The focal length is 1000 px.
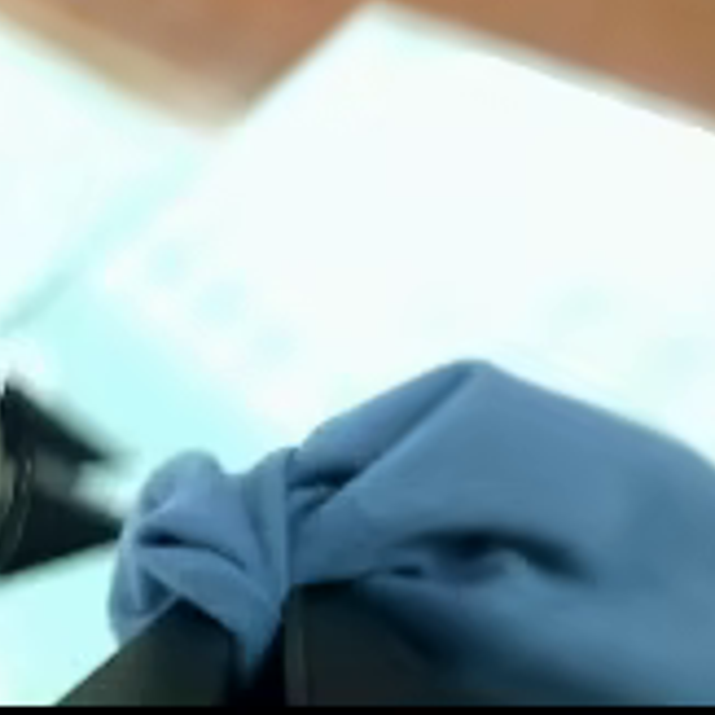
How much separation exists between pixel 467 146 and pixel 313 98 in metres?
0.157

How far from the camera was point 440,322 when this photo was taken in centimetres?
67.1

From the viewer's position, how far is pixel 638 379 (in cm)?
60.2

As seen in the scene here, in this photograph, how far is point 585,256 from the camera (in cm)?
66.0

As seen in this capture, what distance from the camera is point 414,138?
2.518 ft

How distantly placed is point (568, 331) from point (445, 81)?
0.255 meters

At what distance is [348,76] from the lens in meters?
0.830

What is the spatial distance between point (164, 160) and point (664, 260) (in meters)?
0.433

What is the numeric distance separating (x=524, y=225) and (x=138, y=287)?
0.306 metres

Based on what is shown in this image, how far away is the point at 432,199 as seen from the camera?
730 mm

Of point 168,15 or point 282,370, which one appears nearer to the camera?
point 282,370

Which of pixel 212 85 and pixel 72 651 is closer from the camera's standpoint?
pixel 72 651

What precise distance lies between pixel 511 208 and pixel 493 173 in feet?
0.119

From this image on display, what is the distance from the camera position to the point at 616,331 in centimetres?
62.4

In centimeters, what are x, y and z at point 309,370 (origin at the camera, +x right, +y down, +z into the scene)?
(-3.3, 0.9, 69.0)

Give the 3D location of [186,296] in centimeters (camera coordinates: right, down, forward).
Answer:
(-13.2, -4.8, 77.0)

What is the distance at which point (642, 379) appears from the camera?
1.972 feet

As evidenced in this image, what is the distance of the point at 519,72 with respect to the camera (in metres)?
0.763

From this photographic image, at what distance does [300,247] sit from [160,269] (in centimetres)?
12.4

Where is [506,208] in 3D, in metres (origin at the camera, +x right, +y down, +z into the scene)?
(0.100, -0.101, 0.703)
